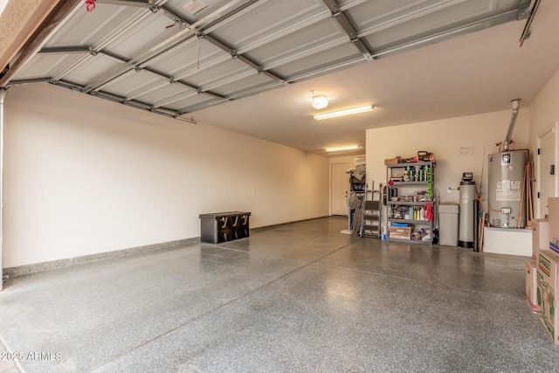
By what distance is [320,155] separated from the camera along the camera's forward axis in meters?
11.7

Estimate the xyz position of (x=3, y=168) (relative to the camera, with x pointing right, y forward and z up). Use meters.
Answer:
(-3.75, 3.48, 0.25)

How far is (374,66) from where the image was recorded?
11.6 ft

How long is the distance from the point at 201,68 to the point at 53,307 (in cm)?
321

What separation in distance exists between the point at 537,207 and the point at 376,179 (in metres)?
3.17

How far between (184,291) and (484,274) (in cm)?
415

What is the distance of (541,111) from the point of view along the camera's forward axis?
4395 mm

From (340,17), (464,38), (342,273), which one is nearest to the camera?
(340,17)

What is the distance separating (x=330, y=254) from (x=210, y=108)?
3.86 meters

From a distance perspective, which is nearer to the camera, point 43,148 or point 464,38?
point 464,38

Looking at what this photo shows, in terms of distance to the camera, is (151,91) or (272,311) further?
(151,91)

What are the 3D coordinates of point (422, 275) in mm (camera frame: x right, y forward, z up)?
(2041, 3662, -1273)

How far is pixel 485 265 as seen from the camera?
4195 millimetres

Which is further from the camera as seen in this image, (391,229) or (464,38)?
(391,229)

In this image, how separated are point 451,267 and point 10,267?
21.4 ft

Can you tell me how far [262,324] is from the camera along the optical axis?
2334 millimetres

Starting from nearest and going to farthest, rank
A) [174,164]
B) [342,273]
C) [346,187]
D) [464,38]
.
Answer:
[464,38]
[342,273]
[174,164]
[346,187]

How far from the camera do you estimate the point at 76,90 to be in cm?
404

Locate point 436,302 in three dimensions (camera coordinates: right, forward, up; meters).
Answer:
(1.69, 2.76, -1.25)

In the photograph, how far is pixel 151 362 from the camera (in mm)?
1812

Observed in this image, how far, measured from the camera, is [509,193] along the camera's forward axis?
4934mm

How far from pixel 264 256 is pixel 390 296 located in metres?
2.45

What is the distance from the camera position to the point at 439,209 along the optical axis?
5.77 m
